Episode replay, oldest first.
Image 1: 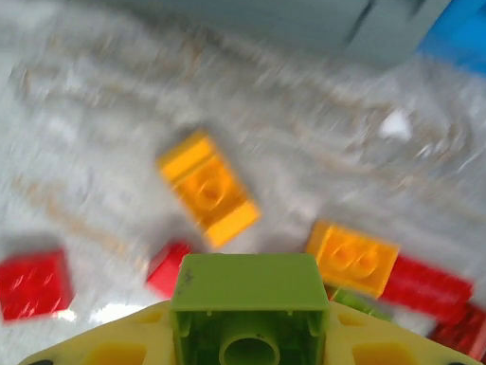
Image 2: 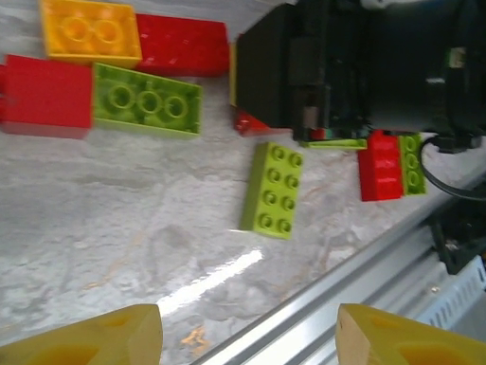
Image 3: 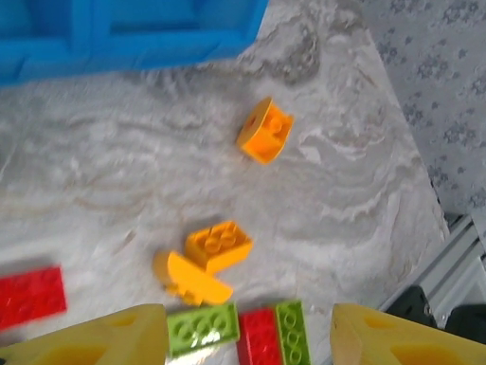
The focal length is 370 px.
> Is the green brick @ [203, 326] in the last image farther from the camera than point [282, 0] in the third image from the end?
Yes
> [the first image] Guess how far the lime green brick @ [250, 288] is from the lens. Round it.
Around 8 centimetres
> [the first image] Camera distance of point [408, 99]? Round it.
Around 24 centimetres
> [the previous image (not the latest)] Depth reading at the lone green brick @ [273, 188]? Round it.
Around 26 centimetres
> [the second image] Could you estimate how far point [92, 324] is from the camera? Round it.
Around 8 centimetres
